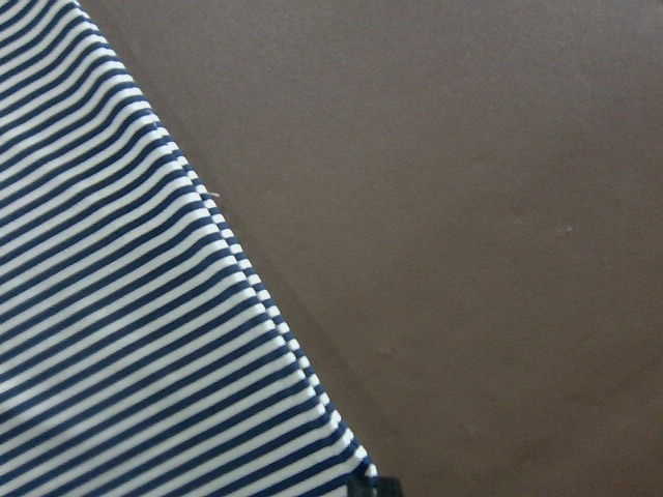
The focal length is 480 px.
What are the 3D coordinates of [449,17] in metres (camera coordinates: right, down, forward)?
(0.043, -0.086, 0.179)

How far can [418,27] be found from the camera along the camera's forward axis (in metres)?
0.179

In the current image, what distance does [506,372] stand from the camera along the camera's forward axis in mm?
161

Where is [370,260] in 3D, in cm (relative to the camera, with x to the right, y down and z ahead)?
(1.3, 0.5, 16.8)

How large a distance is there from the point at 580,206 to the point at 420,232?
5.6 cm

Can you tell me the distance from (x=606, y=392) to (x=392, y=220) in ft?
0.299

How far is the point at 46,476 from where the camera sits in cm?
15.4

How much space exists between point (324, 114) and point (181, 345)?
0.096 metres

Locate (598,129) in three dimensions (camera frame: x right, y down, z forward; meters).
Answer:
(0.094, -0.042, 0.170)

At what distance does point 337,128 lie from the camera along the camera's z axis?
6.91 inches

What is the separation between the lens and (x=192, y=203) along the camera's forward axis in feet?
0.546

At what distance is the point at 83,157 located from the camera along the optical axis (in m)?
0.173

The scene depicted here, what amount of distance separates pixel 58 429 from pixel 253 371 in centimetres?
6.7

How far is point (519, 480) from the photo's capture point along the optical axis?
0.511ft

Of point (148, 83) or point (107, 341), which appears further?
point (148, 83)

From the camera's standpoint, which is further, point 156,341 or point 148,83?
point 148,83

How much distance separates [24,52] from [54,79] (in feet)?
0.057

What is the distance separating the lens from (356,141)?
17.4 centimetres

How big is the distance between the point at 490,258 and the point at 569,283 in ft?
0.090

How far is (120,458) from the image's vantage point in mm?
154
